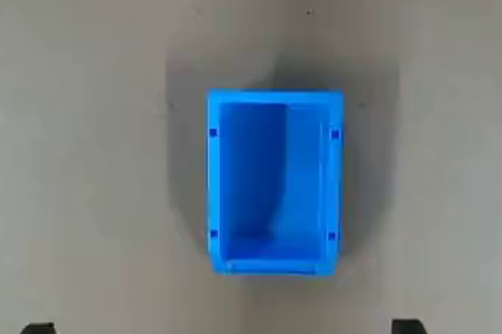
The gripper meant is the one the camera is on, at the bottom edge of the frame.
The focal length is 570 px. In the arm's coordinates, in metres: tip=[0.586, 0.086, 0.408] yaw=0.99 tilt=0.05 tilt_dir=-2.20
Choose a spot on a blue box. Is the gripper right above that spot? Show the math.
Blue box: at (274, 141)
Going straight down, the gripper lands at: (275, 135)
Error right in the image ~ -0.001 m
Error up in the image ~ -0.006 m
Image right, in the arm's axes = (cos(yaw), sin(yaw)) = (cos(0.99), sin(0.99)) = (0.549, 0.836)
Image up, in the arm's axes = (-sin(yaw), cos(yaw)) = (-0.836, 0.549)
Move = error right * image right + error up * image up = -0.001 * (0.549, 0.836) + (-0.006) * (-0.836, 0.549) = (0.004, -0.004) m
Goal = tip + move = (0.586, 0.086) + (0.004, -0.004) = (0.590, 0.082) m
Length of the move = sqrt(0.004**2 + (-0.004)**2) = 0.006 m
Lined up (within 0.02 m)? 0.006 < 0.02, so yes
